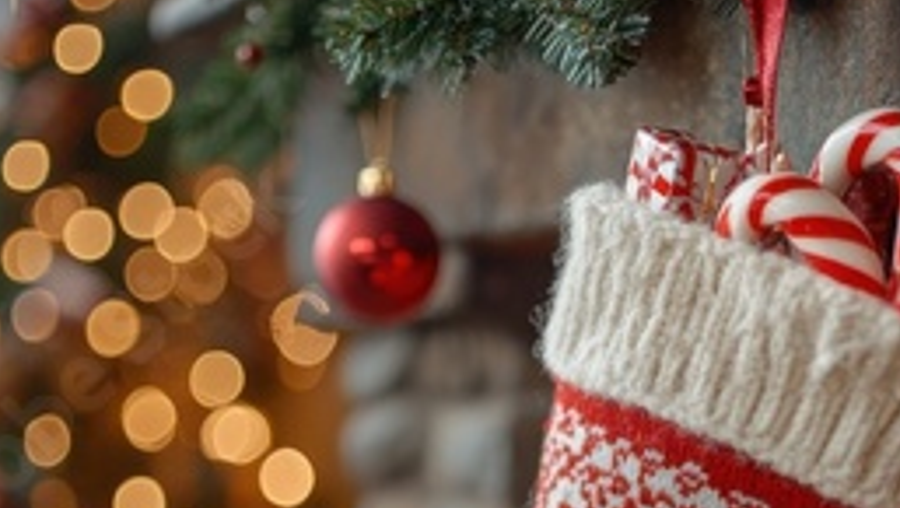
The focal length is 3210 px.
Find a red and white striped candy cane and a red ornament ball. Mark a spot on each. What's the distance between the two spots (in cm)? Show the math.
Red and white striped candy cane: at (803, 229), depth ≈ 131.6 cm
Red ornament ball: at (376, 257), depth ≈ 168.0 cm
Offset in the image plane ≈ 20.1 cm
Depth offset = 168.0 - 131.6 = 36.4 cm
Straight-line distance = √(offset in the image plane² + depth offset²) = √(20.1² + 36.4²) = 41.6 cm
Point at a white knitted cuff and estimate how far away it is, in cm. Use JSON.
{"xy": [789, 366], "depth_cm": 132.1}
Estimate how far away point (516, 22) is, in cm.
151.3
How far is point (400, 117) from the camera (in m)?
1.817
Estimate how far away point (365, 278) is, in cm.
168.1
